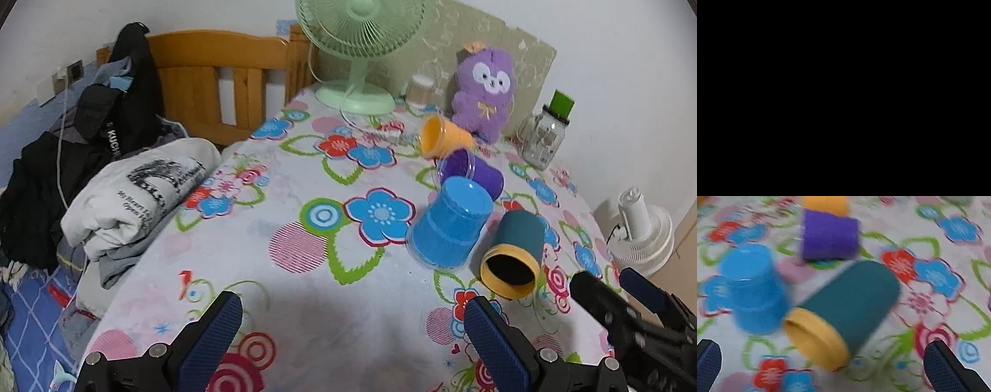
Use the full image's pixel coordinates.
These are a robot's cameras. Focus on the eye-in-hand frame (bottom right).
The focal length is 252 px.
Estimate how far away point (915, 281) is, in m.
0.293
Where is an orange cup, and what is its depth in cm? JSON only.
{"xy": [826, 196], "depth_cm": 36.8}
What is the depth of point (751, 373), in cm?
22.1
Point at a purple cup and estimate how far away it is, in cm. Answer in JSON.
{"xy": [830, 235], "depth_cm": 29.3}
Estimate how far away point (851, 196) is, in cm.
47.0
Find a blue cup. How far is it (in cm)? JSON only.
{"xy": [754, 292], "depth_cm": 21.6}
